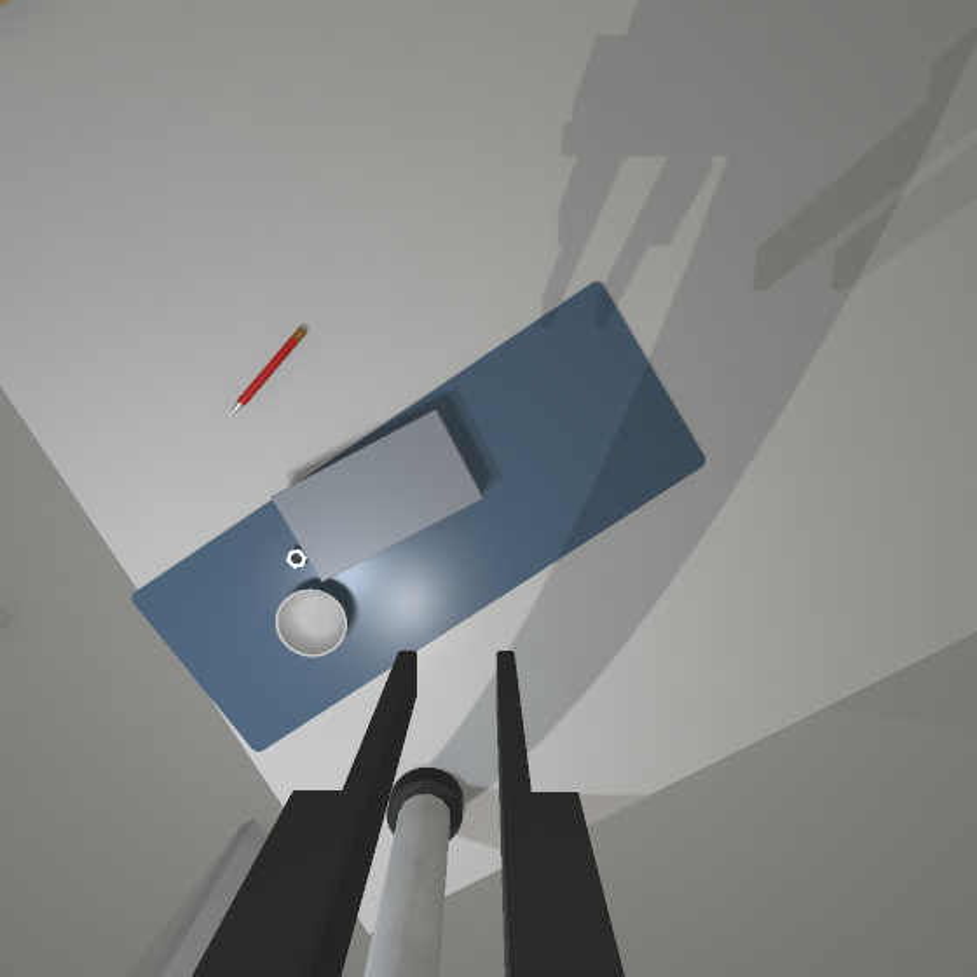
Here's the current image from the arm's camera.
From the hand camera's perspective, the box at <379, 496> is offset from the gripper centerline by three centimetres up.
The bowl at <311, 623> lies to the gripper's left.
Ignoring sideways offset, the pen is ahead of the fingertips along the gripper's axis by twenty-nine centimetres.
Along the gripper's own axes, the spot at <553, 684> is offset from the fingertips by nine centimetres right, twenty centimetres down and thirty centimetres forward.
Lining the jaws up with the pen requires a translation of twenty-two centimetres left and sixteen centimetres up.
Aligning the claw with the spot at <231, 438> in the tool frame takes twenty-seven centimetres left and nine centimetres up.
